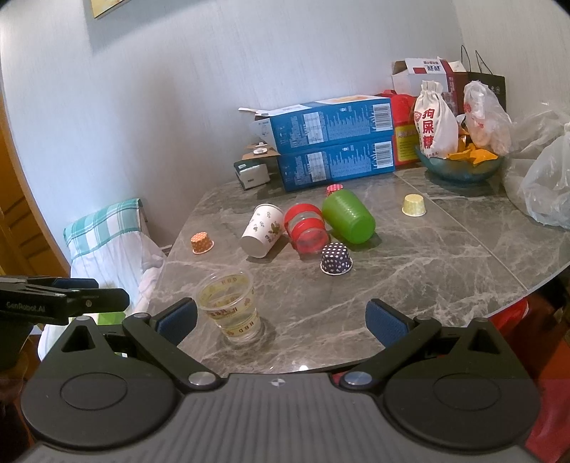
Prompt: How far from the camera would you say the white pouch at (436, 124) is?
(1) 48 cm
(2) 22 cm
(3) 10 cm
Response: 1

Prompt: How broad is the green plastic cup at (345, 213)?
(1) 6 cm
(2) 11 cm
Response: 1

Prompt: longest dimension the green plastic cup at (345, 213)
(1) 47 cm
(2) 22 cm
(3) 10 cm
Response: 3

